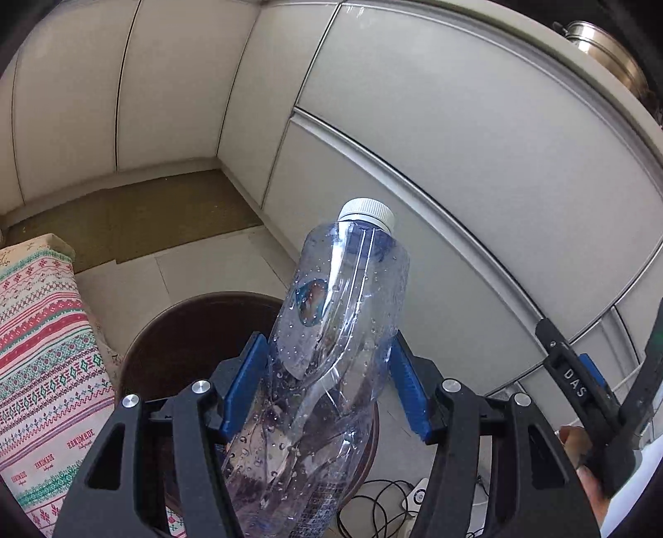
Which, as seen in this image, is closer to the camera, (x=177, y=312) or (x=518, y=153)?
(x=177, y=312)

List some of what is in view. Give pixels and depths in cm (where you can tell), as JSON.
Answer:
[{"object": "crumpled clear plastic bottle", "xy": [332, 331]}, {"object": "metal pot", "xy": [605, 54]}, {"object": "brown mat", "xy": [137, 215], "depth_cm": 62.9}, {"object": "patterned cloth", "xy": [46, 352]}, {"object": "dark brown round bin", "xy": [174, 331], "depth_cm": 22.9}]

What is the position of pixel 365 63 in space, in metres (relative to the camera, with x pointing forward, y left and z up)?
(0.357, -0.074, 0.399)

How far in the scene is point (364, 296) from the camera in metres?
0.11

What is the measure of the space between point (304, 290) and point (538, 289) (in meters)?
0.37

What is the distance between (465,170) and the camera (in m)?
0.32

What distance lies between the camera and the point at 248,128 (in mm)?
667

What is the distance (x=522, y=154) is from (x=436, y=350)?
37.7cm

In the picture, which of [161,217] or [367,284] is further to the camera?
[161,217]

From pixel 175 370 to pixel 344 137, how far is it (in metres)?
0.48

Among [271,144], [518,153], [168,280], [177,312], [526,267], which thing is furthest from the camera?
[271,144]

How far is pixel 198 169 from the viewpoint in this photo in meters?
0.87

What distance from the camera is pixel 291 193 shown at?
0.62m

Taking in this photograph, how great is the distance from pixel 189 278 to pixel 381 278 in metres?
0.59

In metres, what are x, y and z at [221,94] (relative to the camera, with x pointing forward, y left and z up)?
(0.664, 0.362, 0.619)

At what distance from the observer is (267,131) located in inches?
23.99

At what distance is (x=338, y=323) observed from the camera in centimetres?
10.9

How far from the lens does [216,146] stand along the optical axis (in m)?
0.83
